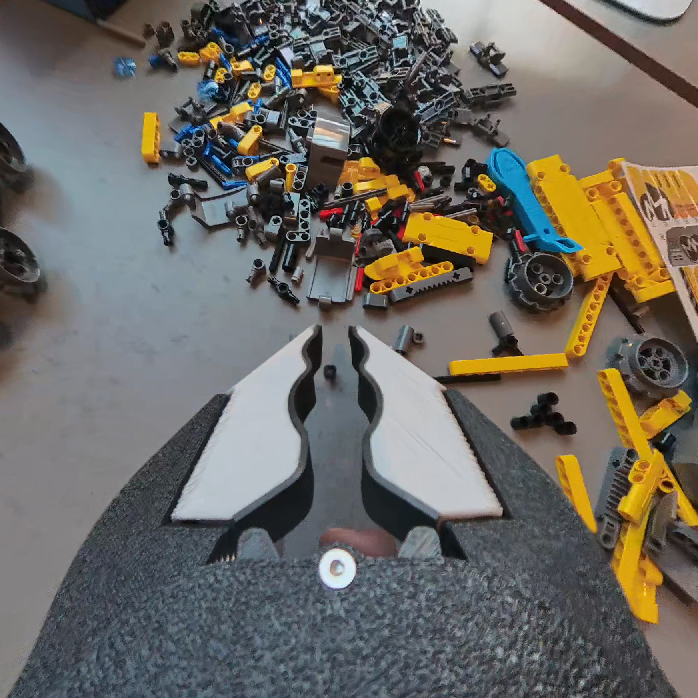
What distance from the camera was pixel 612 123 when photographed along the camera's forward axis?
0.267 m

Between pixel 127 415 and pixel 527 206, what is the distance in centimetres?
28.0

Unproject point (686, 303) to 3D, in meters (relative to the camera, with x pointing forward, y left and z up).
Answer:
(0.203, -0.204, 0.027)

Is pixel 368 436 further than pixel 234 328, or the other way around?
pixel 234 328

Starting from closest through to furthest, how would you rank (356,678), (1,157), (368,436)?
(356,678) < (368,436) < (1,157)

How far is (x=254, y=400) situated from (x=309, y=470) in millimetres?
27

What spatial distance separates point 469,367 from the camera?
0.620 ft

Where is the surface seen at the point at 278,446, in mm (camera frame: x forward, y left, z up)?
(76, 17, -24)

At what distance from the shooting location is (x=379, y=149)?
8.68 inches

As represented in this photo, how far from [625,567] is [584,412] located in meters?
0.079

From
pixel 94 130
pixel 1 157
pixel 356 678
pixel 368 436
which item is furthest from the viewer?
pixel 94 130

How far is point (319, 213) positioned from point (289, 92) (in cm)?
9.8

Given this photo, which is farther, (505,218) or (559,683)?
(505,218)

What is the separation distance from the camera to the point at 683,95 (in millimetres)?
282

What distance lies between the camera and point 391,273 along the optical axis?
202mm

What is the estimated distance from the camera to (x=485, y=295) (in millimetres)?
213

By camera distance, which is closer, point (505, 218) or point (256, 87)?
point (505, 218)

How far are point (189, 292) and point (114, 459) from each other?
103 millimetres

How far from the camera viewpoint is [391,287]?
0.661 feet

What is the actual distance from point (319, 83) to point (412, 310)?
185 mm

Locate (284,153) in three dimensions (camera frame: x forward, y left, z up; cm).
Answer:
(23.0, 4.6, 13.6)

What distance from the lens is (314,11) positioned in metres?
0.267

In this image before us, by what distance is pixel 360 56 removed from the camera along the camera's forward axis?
0.835 feet
